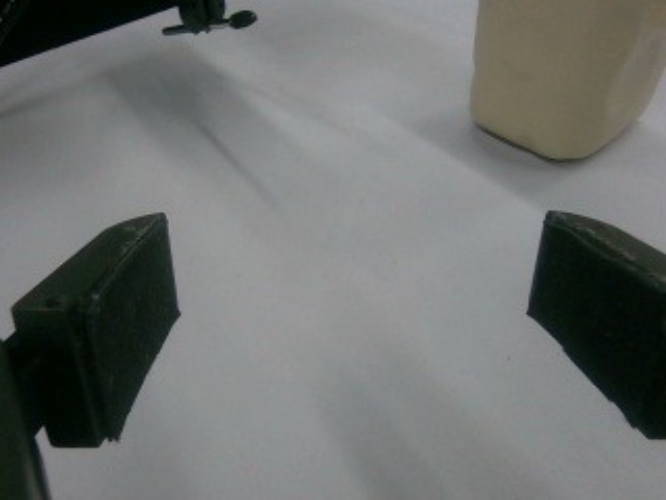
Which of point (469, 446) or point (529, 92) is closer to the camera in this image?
point (469, 446)

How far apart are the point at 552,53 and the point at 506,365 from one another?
149mm

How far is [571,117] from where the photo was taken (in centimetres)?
23.3

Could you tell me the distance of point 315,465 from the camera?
0.163 m

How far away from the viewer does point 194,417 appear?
0.181 metres

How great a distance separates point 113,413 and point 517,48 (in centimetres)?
24.0

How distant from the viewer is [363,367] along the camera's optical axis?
187mm

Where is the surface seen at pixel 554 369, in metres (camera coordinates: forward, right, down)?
(0.177, 0.086, 0.046)

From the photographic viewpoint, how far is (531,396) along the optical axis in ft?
0.560

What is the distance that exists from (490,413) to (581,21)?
171 millimetres

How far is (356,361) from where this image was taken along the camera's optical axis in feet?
0.622

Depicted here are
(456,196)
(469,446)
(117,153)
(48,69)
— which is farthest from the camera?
(48,69)

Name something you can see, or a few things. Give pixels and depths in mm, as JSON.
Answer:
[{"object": "cup", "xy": [567, 73], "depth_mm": 218}]

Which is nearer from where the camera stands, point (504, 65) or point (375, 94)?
point (504, 65)

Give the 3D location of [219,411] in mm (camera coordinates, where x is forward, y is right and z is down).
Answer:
(181, -46, 65)

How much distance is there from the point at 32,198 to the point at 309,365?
23.7 cm

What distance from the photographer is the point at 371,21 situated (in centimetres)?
42.6

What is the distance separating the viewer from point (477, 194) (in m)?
0.250
